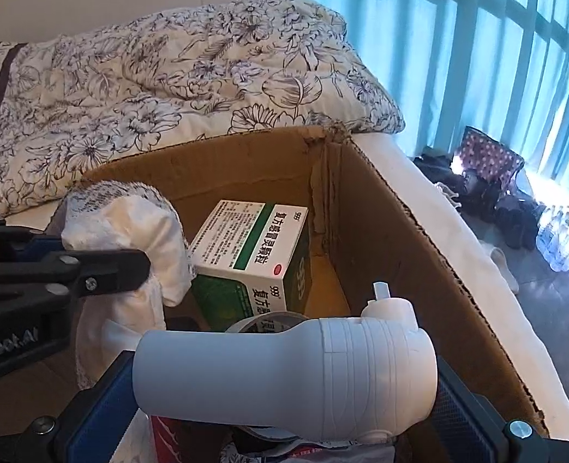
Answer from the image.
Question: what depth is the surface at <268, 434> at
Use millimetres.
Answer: about 161 mm

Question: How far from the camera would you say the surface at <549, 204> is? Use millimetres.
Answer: about 1322 mm

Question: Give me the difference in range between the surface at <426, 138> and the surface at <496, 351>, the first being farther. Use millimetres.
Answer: about 1466 mm

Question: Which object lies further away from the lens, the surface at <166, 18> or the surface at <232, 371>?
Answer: the surface at <166, 18>

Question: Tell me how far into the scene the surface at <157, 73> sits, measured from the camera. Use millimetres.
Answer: about 594 mm

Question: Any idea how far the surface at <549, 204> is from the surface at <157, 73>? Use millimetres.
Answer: about 1758 mm

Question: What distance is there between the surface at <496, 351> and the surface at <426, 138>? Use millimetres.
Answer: about 1683 mm

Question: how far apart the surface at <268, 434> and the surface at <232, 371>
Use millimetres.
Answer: about 97 mm

